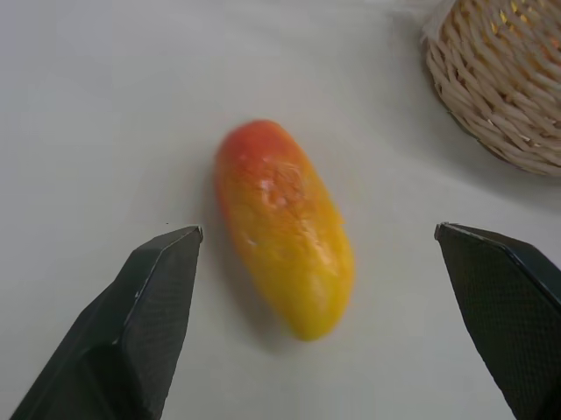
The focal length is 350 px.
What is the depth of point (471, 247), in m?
0.08
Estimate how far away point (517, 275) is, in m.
0.07
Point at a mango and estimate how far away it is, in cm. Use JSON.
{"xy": [283, 219], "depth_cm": 16.3}
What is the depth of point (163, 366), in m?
0.07
